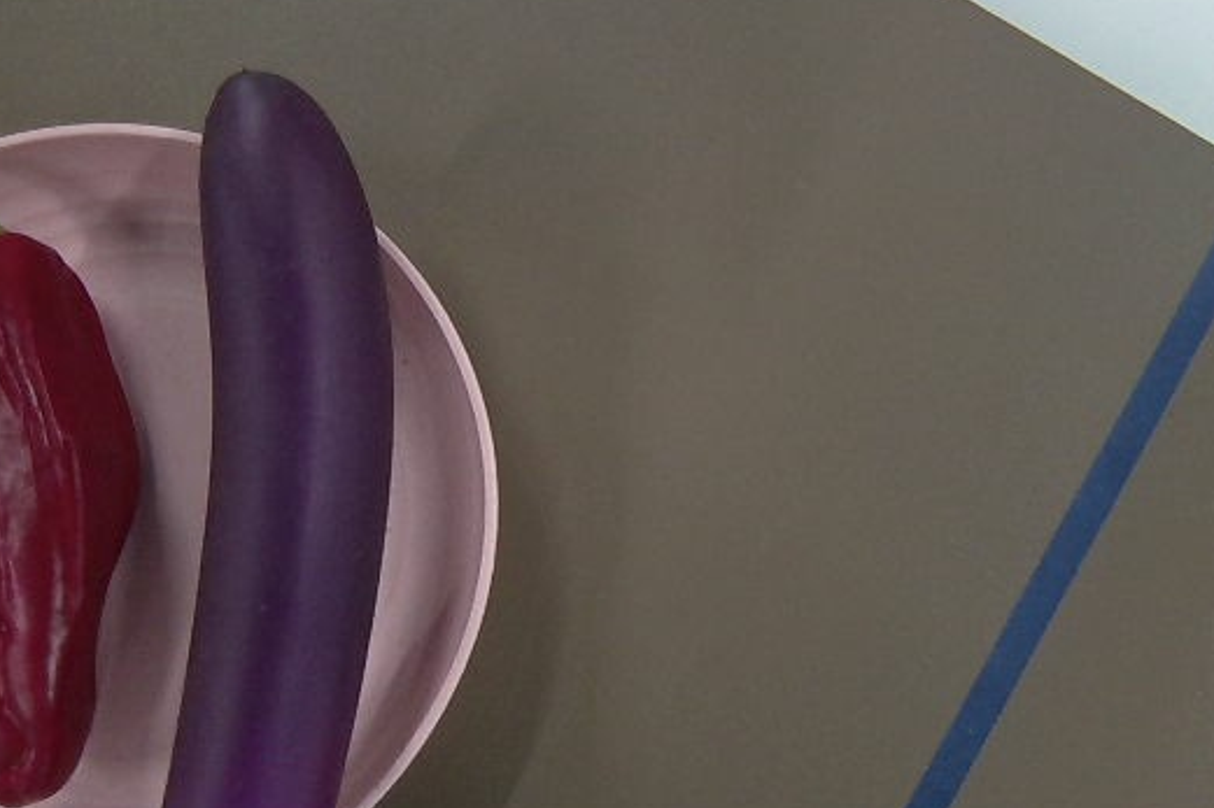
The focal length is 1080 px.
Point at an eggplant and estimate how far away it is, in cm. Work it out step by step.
Location: (297, 301)
Edge pixels: (208, 512), (382, 526)
Size in the image = √((382 − 208)² + (526 − 512)²) = 175 px
Actual size ≈ 3.8 cm
Depth = focal length × actual size / size in the image = 1080 × 3.8 / 175 = 23.5 cm
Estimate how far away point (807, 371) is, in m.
0.302
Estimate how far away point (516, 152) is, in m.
0.308
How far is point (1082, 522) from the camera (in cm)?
29.9
